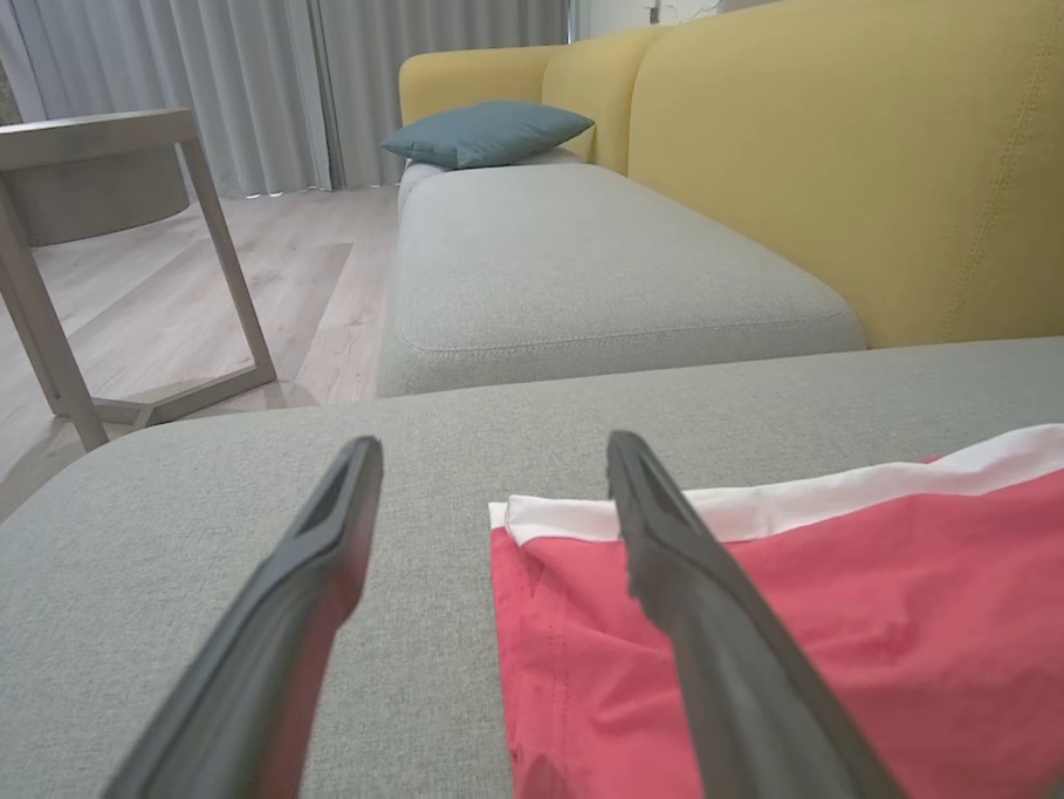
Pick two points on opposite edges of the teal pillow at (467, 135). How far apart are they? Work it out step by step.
Actual size ≈ 63.7 cm
Endpoints: (384, 142), (590, 126)
Size in the image = √((590 - 384)² + (142 - 126)²) = 207 px
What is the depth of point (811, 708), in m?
0.06
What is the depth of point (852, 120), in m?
0.69
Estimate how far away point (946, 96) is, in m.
0.56
